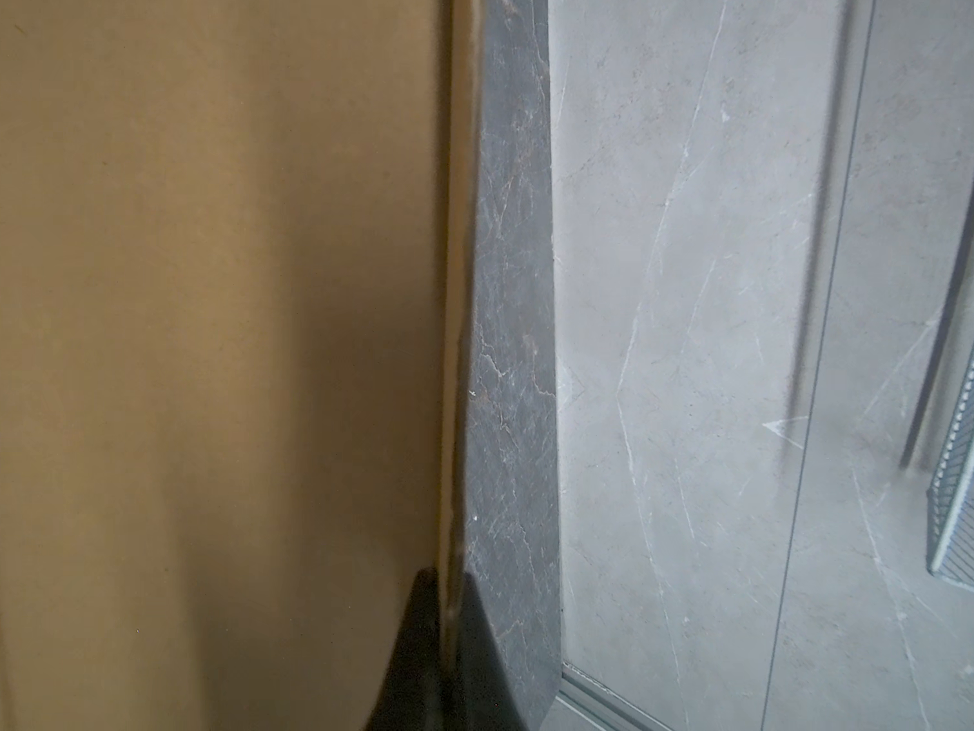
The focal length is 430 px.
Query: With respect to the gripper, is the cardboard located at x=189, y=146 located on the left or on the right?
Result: left
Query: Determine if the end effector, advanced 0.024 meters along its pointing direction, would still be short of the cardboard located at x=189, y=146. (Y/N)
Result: Y
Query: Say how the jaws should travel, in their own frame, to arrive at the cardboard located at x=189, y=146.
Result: left: 0.061 meters, up: 0.082 meters, forward: 0.044 meters
